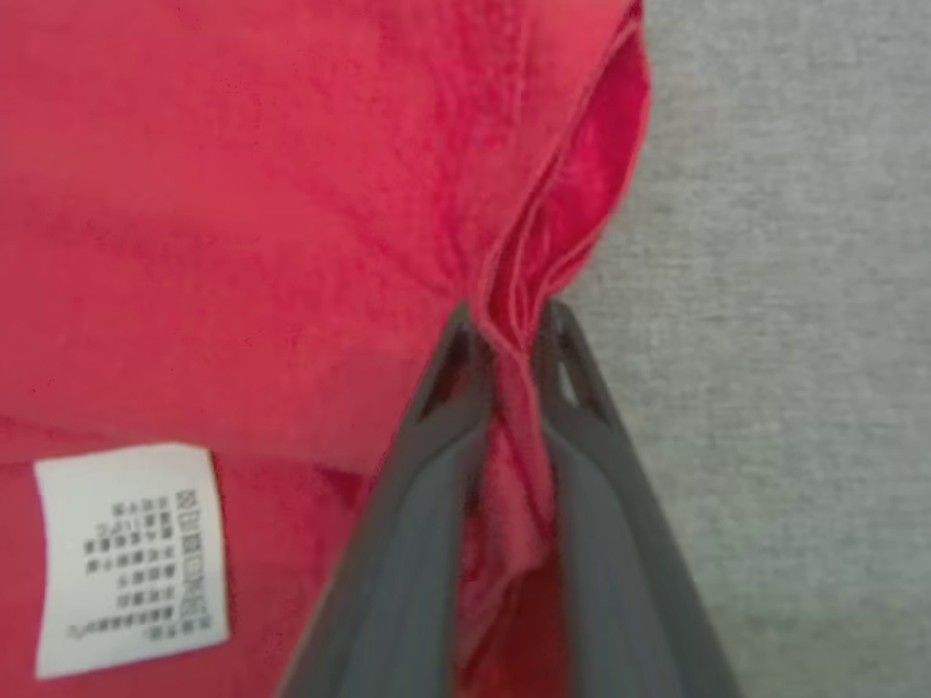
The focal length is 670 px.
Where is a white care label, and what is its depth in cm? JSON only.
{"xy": [129, 557], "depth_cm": 10.2}
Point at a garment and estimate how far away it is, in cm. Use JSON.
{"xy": [61, 208], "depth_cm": 11.0}
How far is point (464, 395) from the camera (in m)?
0.084
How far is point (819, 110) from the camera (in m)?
0.121
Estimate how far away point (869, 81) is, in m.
0.123
